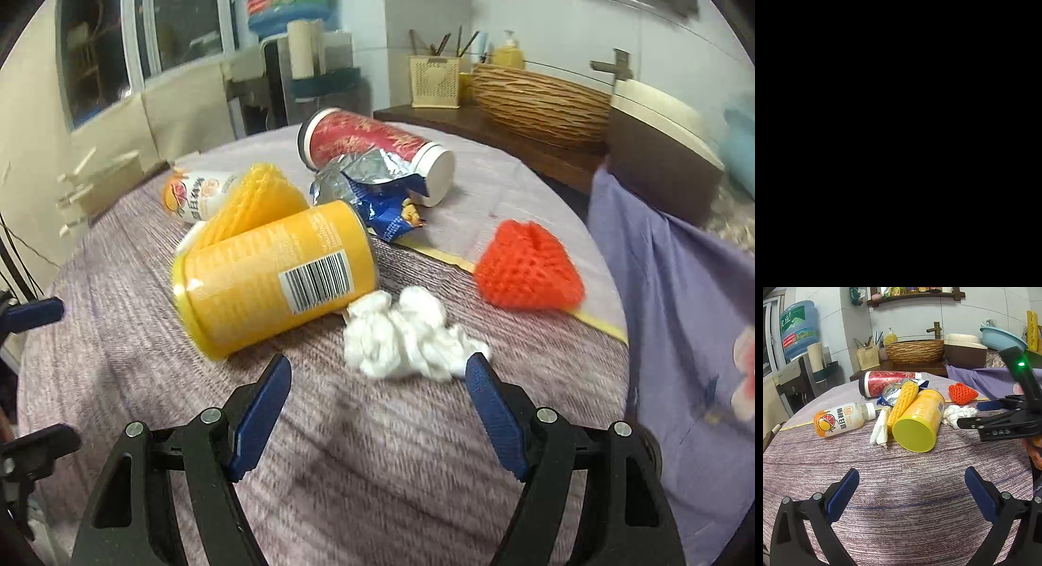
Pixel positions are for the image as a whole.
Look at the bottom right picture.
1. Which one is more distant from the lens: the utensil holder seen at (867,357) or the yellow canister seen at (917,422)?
utensil holder
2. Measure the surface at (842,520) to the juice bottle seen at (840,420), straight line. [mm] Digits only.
188
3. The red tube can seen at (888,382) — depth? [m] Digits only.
0.351
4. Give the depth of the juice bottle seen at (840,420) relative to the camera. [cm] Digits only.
25.2
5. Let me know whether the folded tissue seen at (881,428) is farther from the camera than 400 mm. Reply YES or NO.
NO
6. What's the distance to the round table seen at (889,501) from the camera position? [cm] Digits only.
15.7
